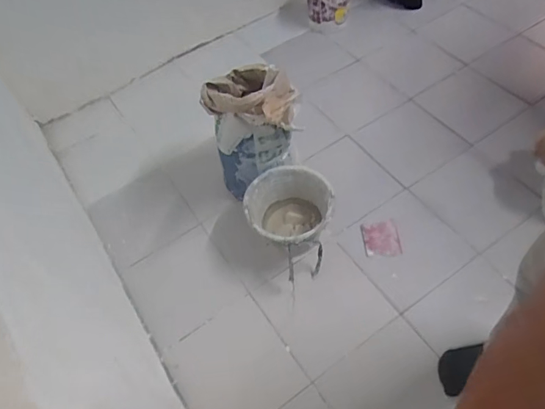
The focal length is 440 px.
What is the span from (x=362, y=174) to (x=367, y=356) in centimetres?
56.8

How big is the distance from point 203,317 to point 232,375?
0.175m

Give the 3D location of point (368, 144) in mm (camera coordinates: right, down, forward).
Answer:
(323, -199, 1470)

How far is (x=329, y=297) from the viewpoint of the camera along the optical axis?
120.3 cm

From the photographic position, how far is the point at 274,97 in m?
1.085

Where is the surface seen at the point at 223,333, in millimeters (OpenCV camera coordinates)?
(-130, 341, 1173)

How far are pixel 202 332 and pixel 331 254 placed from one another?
16.28 inches

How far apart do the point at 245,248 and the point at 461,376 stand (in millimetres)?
662

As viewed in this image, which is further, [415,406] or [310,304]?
[310,304]

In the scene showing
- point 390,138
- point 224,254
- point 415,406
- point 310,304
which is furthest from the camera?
point 390,138

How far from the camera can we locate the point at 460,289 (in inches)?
46.65

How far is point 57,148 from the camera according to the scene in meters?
1.538

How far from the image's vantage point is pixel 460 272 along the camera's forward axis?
120.7 cm

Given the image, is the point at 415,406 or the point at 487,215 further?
the point at 487,215

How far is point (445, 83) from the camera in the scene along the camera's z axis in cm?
174.7

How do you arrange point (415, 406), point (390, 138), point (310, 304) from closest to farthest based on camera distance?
1. point (415, 406)
2. point (310, 304)
3. point (390, 138)

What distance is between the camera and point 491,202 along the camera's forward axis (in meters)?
1.344

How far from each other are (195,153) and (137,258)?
1.186ft

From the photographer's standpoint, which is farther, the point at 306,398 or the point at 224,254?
the point at 224,254

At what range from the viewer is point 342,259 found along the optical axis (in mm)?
1260

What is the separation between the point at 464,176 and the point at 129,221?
1065mm

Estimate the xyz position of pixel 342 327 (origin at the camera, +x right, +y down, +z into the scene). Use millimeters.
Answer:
(184, 322, 1153)

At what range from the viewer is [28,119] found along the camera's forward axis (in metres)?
1.565
